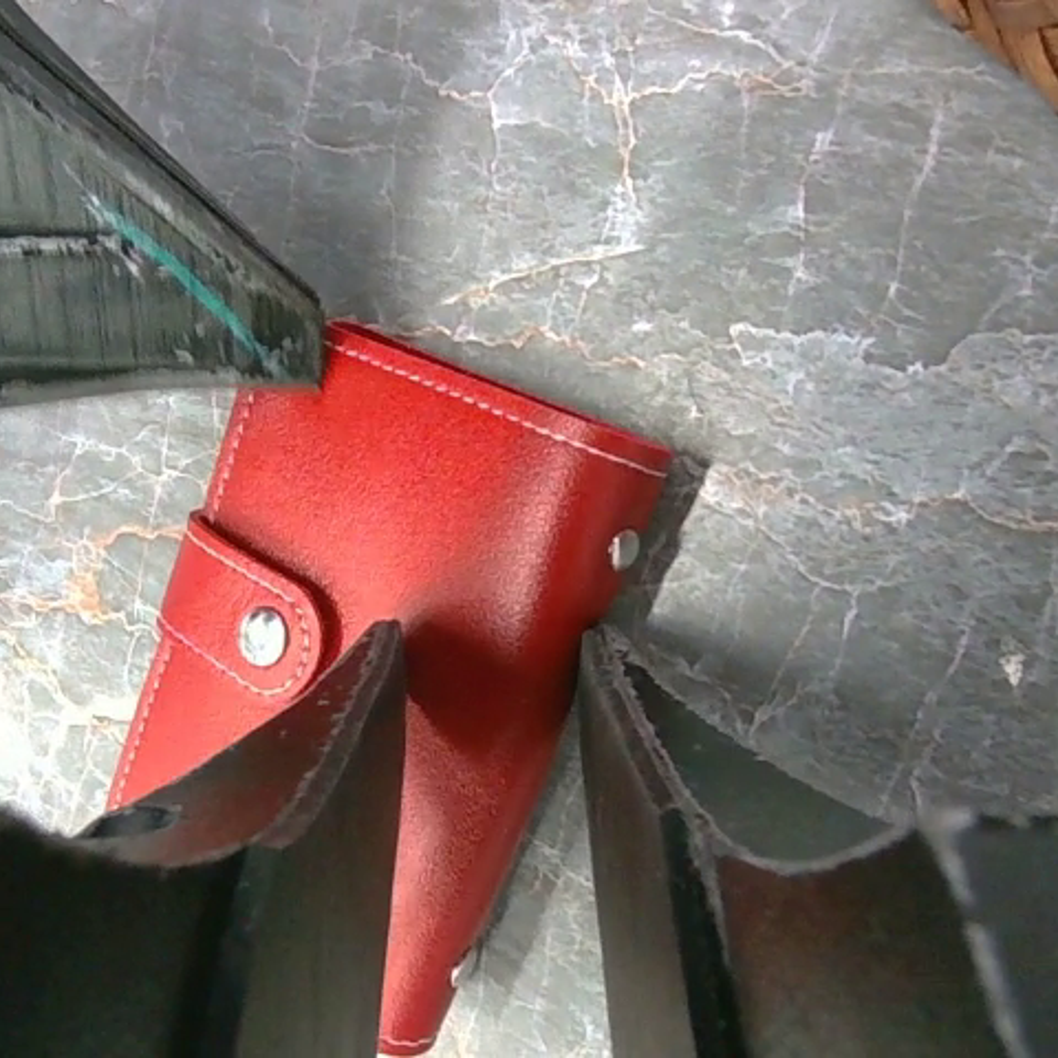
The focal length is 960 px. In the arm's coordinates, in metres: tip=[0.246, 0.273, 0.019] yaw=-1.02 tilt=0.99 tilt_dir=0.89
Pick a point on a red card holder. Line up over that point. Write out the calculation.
Red card holder: pixel (426, 501)
Spot straight below the gripper: (492, 638)
Error right in the picture ≈ -0.008 m
Error up in the picture ≈ 0.021 m
Picture right, in the arm's axes = (cos(yaw), sin(yaw)) = (cos(-1.02), sin(-1.02)) = (0.523, -0.852)
Picture up, in the arm's axes = (-sin(yaw), cos(yaw)) = (0.852, 0.523)
Move = error right × picture right + error up × picture up = -0.008 × (0.523, -0.852) + 0.021 × (0.852, 0.523) = (0.014, 0.018) m
Goal = tip + move = (0.246, 0.273) + (0.014, 0.018) = (0.260, 0.291) m
Length of the move = √(0.014² + 0.018²) = 0.023 m
Lined up before the move (within 0.02 m)? 0.023 ≥ 0.02, so no
